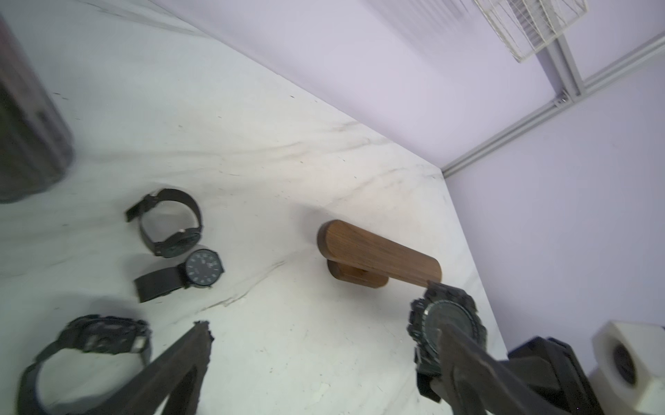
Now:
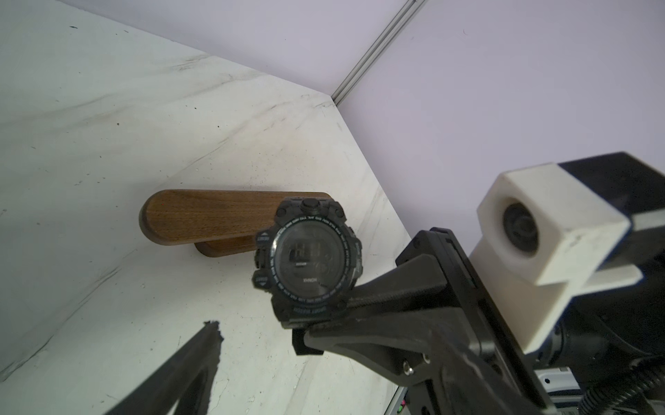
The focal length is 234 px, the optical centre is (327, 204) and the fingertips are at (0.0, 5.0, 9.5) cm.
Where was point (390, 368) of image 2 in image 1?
out of view
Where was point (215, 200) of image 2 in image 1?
[363, 237]
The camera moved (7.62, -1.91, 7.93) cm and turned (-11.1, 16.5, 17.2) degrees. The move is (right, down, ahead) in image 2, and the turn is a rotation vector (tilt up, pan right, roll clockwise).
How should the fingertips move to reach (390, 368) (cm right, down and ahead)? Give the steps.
Match in image 1: out of view, so can't triangulate
Depth by eye ~ 13.9 cm
Right of the camera ~ 3.8 cm
Down from the camera ~ 9.2 cm
Offset = (right, down, depth) - fingertips = (3.8, 9.2, 13.9) - (0.0, 5.0, 9.5) = (3.8, 4.2, 4.4) cm
Between the fingers? no
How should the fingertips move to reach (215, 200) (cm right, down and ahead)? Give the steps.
Match in image 1: (363, 237)
Lens distortion: small
Without the rotation = (363, 237) rotated by (11.1, -16.5, -17.2) degrees = (297, 190)
Shift in x = 297 - 215 = 82 px
Pixels from centre = 297 - 327 = -30 px
Depth = (focal length * move right - pixels from centre * move ahead) / shift = (234 * 7.62 - (-30) * 7.93) / 82 = (1783.08 - (-237.9)) / 82 = 2020.98 / 82 = 24.6 cm
Right of the camera = (x - centre x) * depth / focal length = (215 - 327) * 24.6 / 234 = -11.8 cm
Down from the camera = (y - centre y) * depth / focal length = (200 - 204) * 24.6 / 234 = -0.4 cm
Offset = (right, down, depth) - fingertips = (-11.8, -0.4, 24.6) - (0.0, 5.0, 9.5) = (-11.8, -5.4, 15.1) cm
Between the fingers? no
